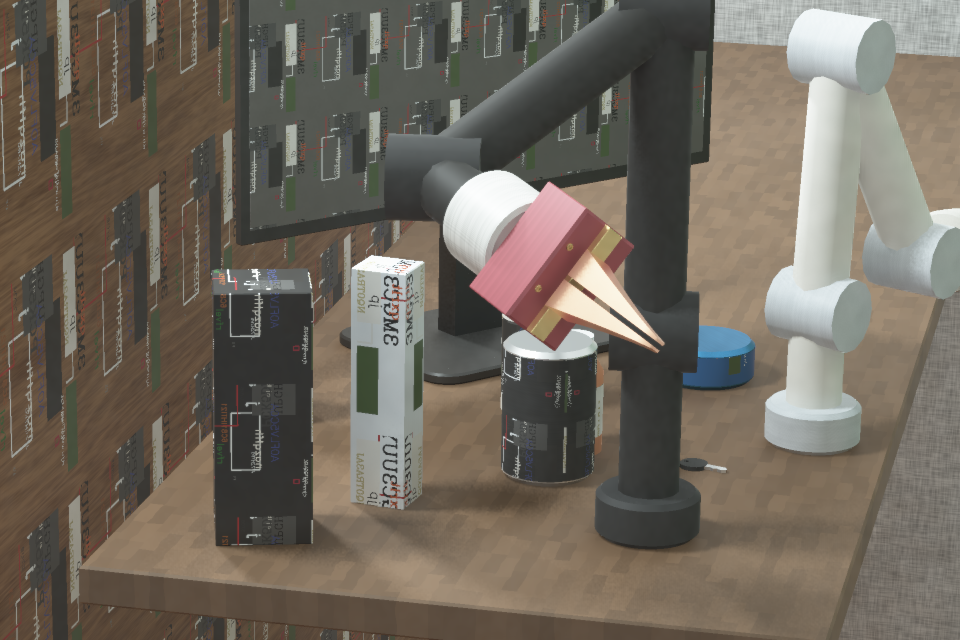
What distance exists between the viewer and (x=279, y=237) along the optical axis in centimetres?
265.8

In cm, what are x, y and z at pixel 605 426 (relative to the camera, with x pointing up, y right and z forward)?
(-8.8, 10.4, 261.3)

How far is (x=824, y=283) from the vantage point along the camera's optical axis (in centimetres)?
252.5

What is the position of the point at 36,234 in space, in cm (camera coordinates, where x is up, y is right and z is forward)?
(7.1, -36.8, 261.5)

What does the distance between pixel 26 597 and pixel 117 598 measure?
0.389 metres

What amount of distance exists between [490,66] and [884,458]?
1.654 ft

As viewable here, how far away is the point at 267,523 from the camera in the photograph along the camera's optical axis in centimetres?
233.4

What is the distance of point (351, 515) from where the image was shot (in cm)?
240.2

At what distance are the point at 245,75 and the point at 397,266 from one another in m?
0.300

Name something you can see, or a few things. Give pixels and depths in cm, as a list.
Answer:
- box (387, 381): 238.9 cm

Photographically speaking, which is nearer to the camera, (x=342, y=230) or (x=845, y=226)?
(x=845, y=226)

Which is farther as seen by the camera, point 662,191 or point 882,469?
point 882,469

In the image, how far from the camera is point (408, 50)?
2.693 m

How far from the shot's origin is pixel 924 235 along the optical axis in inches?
100.17

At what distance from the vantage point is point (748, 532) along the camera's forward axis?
93.73 inches

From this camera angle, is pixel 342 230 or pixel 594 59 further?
pixel 342 230

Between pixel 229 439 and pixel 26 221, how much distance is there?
376mm

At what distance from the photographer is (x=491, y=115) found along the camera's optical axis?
2.204m
